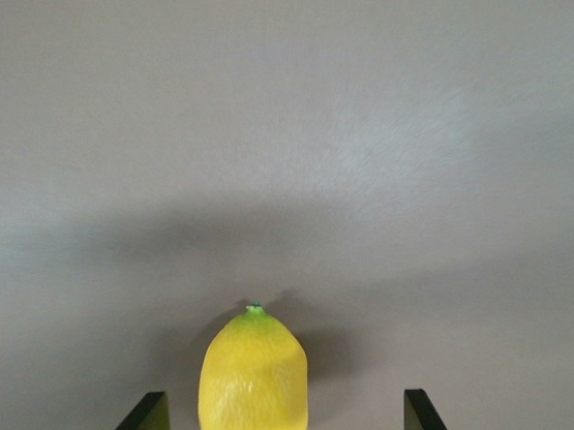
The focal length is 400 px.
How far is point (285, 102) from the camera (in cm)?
23.5
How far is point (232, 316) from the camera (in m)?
0.251
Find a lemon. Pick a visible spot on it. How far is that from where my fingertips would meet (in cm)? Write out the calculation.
Where the fingertips would meet: at (287, 395), depth ≈ 16.4 cm
Lemon: at (252, 385), depth ≈ 19.7 cm
Forward = object depth - fingertip depth = 19.7 - 16.4 = 3.3 cm
Right of the fingertips ≈ -1.9 cm
Down from the fingertips ≈ 0.7 cm
Distance = √(forward² + right² + down²) = √(3.3² + (-1.9)² + 0.7²) = 3.9 cm
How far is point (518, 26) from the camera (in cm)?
23.5
